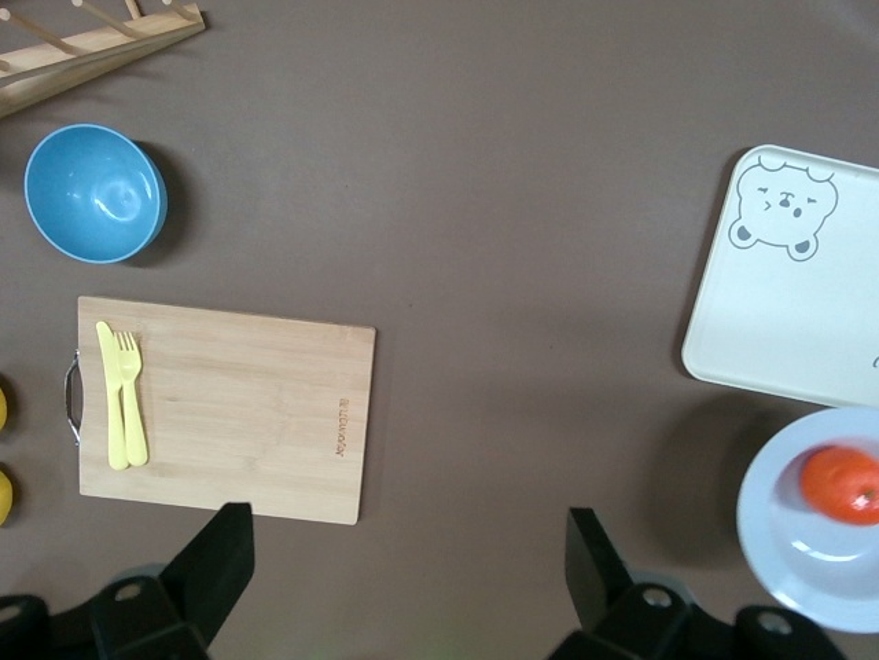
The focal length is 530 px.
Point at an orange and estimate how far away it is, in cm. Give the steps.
Pixel: (841, 475)
Opposite edges: (839, 446), (839, 520)
Span in pixels = 520 - 446 = 74 px
Real span ≈ 8.1 cm
Depth = focal length · real span / span in pixels = 530 · 8.1 / 74 = 58.0 cm
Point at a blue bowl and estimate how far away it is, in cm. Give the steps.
Pixel: (96, 195)
Opposite edges: (48, 240), (139, 149)
Span in pixels = √((139 - 48)² + (240 - 149)²) = 129 px
Real span ≈ 13.4 cm
Depth = focal length · real span / span in pixels = 530 · 13.4 / 129 = 55.1 cm
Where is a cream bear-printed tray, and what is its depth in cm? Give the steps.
Pixel: (786, 312)
Opposite edges: (777, 393), (823, 157)
Span in pixels = √((823 - 777)² + (393 - 157)²) = 240 px
Real span ≈ 26.9 cm
Depth = focal length · real span / span in pixels = 530 · 26.9 / 240 = 59.4 cm
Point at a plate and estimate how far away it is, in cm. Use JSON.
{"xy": [816, 563], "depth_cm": 64.3}
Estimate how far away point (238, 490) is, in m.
0.627
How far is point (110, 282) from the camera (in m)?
0.595
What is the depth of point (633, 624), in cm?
9.9
